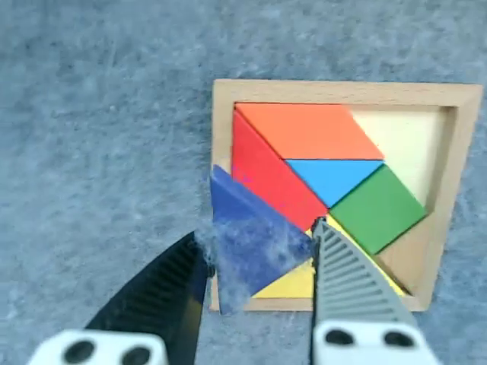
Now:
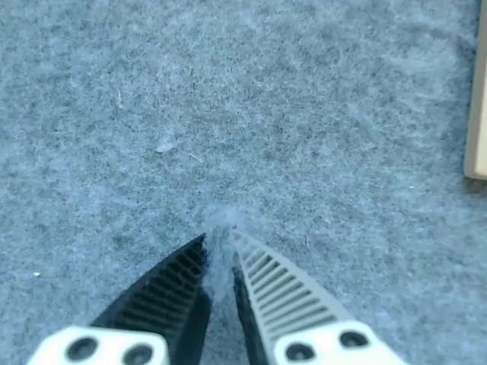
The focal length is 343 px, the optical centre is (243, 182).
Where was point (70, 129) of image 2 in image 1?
out of view
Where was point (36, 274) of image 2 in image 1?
out of view
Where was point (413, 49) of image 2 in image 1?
[172, 228]
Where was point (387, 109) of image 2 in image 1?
hidden
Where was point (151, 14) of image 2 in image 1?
out of view
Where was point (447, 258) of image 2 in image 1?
[210, 342]
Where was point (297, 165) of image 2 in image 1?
hidden
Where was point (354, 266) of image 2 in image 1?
hidden
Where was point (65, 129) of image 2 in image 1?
out of view
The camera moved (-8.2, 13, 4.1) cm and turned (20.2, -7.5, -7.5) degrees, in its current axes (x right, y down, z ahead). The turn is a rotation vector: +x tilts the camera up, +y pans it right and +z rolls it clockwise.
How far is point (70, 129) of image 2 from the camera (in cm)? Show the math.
Match in image 1: out of view, so can't triangulate
Depth ≈ 14.2 cm
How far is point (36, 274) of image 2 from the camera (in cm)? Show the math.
Match in image 1: out of view, so can't triangulate
Depth ≈ 14.0 cm
